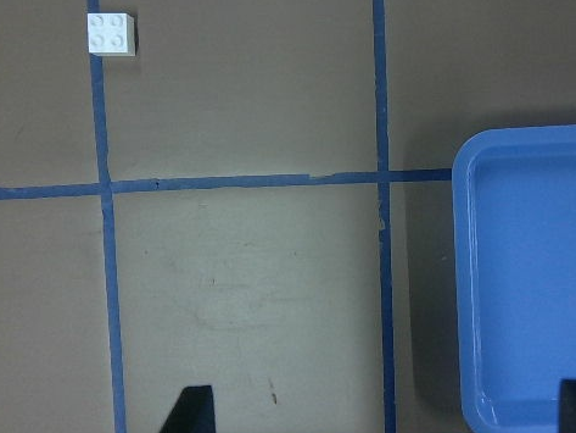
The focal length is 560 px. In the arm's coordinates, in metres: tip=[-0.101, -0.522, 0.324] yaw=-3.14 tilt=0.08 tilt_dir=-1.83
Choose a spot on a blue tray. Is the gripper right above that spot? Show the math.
Blue tray: pixel (470, 262)
Going straight down, the gripper lands at: (347, 245)
Error right in the image ≈ 0.101 m
Error up in the image ≈ -0.013 m
Image right, in the arm's axes = (cos(yaw), sin(yaw)) = (cos(-3.14), sin(-3.14)) = (-1.000, -0.002)
Image up, in the arm's axes = (-sin(yaw), cos(yaw)) = (0.002, -1.000)
Move = error right * image right + error up * image up = 0.101 * (-1.000, -0.002) + (-0.013) * (0.002, -1.000) = (-0.101, 0.013) m
New position = tip + move = (-0.101, -0.522) + (-0.101, 0.013) = (-0.202, -0.509) m
Distance to move = sqrt((-0.101)^2 + 0.013^2) = 0.102 m
Lined up (within 0.02 m)? 0.102 >= 0.02, so no
